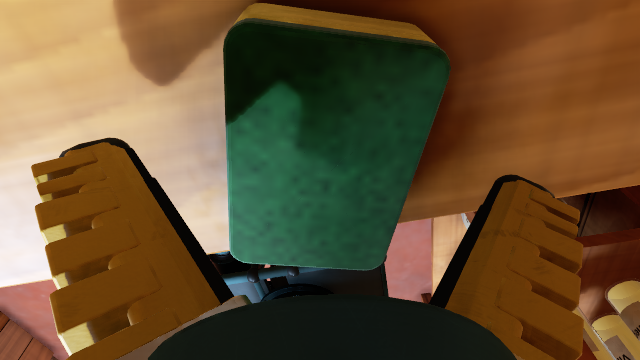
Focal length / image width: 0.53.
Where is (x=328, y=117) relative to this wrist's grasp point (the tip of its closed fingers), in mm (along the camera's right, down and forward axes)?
(3, -24, -12)

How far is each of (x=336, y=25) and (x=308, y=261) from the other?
0.091 m

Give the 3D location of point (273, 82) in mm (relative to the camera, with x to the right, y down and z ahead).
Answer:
(-13, -28, 99)

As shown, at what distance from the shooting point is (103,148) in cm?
9.5

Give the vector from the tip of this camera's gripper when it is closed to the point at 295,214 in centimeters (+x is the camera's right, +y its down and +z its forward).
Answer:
(-0.8, 0.8, 1.1)

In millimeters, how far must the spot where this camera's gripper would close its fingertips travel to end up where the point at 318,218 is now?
16

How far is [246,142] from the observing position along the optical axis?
111mm

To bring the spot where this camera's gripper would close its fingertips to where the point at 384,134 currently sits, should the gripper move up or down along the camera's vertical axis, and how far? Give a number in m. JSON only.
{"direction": "up", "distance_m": 0.019}

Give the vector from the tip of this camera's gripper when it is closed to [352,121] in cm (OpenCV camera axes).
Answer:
(1.1, -2.3, -1.1)

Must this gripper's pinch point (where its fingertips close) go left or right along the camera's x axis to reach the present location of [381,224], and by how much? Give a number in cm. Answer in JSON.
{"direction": "right", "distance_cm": 2.4}

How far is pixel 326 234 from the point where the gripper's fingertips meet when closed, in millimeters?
24

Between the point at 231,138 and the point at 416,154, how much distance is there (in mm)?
60

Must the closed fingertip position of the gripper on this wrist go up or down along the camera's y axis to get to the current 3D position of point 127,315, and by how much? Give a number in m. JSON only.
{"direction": "down", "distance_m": 0.019}

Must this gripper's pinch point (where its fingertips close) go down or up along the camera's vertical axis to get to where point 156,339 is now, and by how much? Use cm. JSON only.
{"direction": "down", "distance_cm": 1.9}

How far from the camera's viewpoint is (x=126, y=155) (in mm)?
97

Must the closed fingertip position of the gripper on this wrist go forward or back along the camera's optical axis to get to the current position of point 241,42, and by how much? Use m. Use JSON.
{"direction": "back", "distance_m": 0.026}

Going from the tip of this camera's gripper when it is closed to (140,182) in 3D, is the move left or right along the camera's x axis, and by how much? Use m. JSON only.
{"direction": "left", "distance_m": 0.045}

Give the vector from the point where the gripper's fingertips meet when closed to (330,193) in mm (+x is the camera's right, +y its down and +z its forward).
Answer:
(4, 0, 6)

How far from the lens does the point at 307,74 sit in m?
0.098
